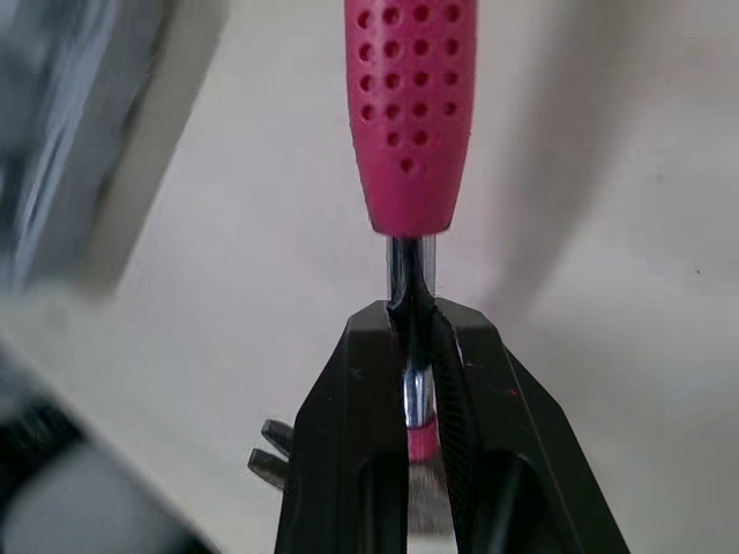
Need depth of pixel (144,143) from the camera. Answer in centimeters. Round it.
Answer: Somewhere near 14 cm.
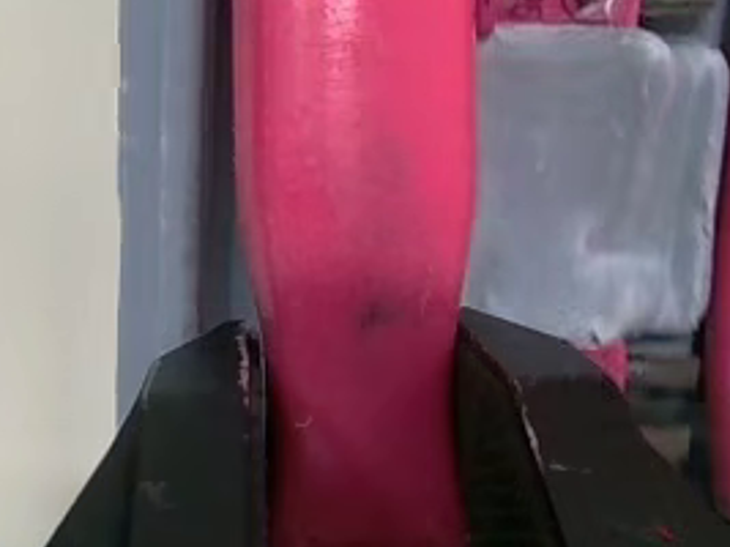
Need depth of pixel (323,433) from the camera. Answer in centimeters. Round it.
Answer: Somewhere near 9 cm.
